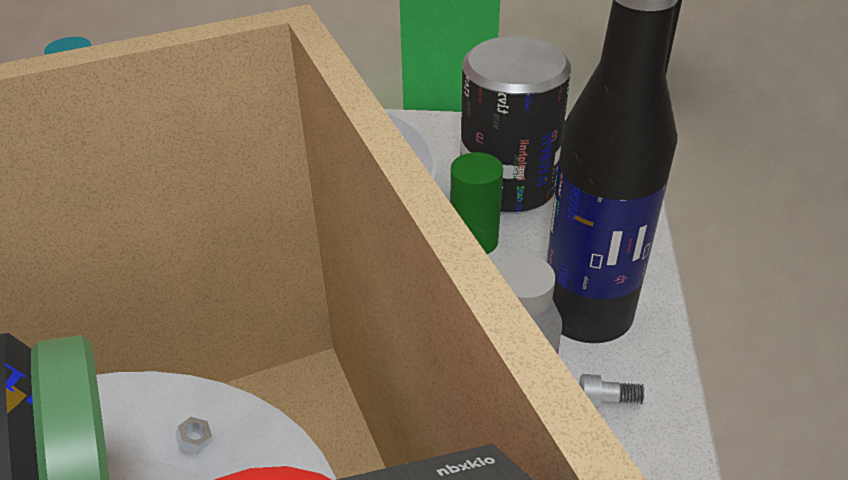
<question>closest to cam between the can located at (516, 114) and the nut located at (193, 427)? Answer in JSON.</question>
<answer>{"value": "nut"}</answer>
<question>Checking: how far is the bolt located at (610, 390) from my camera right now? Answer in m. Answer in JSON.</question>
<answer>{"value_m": 0.448}</answer>
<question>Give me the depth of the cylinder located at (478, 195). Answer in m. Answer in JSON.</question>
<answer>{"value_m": 0.516}</answer>
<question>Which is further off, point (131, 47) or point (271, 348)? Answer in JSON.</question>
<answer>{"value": "point (271, 348)"}</answer>
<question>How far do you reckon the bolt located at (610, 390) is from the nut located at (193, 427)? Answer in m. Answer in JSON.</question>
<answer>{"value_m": 0.232}</answer>
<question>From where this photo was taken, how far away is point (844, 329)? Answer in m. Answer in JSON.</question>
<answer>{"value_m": 1.460}</answer>
